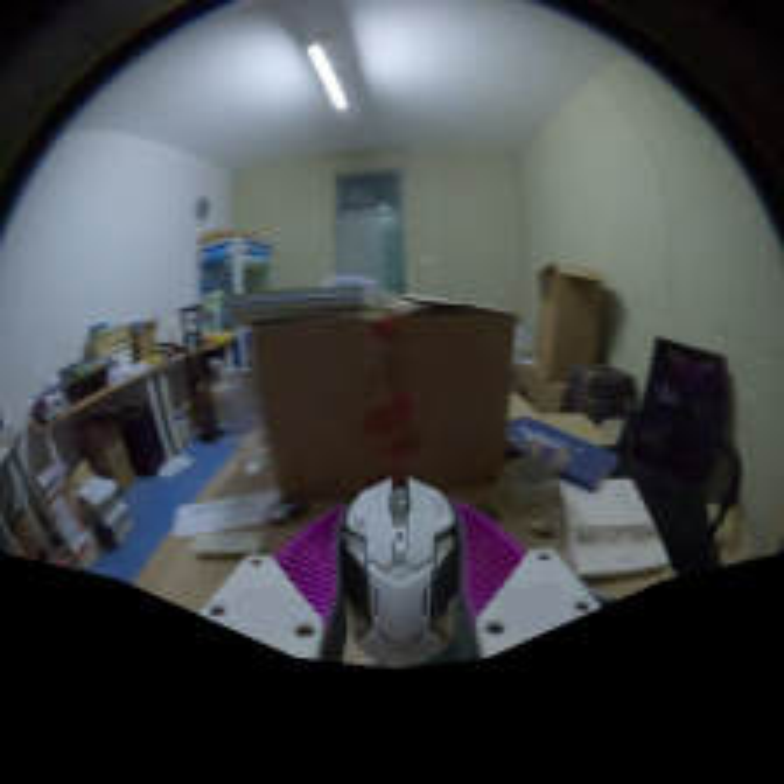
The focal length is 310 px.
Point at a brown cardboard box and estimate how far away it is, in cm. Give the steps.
Location: (348, 404)
Endpoints: (265, 415), (505, 388)
Size in pixels = √((505 - 265)² + (415 - 388)²) = 242 px
Real size ≈ 38.9 cm
Depth = focal length · real size / size in pixels = 310 · 38.9 / 242 = 49.8 cm
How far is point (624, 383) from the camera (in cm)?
142.3
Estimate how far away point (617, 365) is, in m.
1.736
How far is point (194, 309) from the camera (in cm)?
210.4
